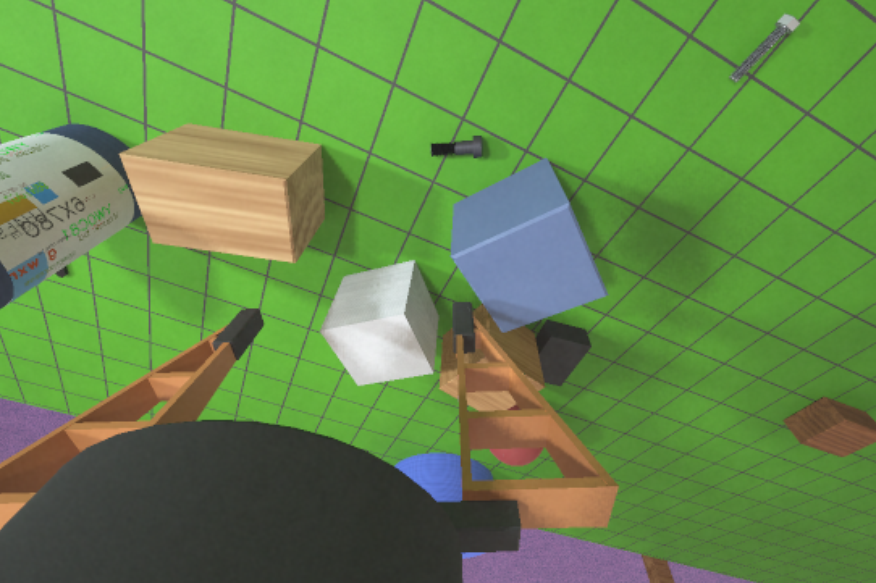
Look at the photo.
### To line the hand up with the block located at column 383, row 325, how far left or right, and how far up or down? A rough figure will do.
Go 7 mm right and 19 mm down.

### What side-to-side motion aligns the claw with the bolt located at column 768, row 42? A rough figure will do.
My estimate is 154 mm right.

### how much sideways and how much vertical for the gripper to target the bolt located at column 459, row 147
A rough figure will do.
The offset is 42 mm right and 58 mm up.

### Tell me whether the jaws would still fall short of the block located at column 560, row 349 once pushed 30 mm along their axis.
yes

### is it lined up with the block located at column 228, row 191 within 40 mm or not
no

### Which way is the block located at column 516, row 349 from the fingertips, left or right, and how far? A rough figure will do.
Roughly 74 mm right.

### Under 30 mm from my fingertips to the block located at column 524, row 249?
no

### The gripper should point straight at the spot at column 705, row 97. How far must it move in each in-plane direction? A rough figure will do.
142 mm right and 77 mm up.

